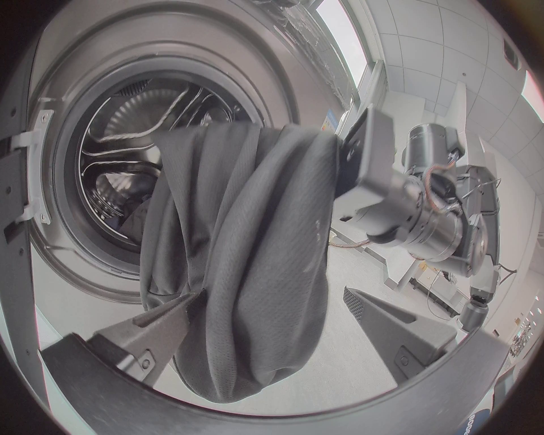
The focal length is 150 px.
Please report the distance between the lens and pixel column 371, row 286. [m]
1.155 metres
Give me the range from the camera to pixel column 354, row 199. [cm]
6.2 centimetres
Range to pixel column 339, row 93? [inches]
9.5 inches
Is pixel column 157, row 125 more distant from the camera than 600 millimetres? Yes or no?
no
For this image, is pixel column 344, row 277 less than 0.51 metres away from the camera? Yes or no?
no
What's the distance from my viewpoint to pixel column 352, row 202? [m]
0.065 metres
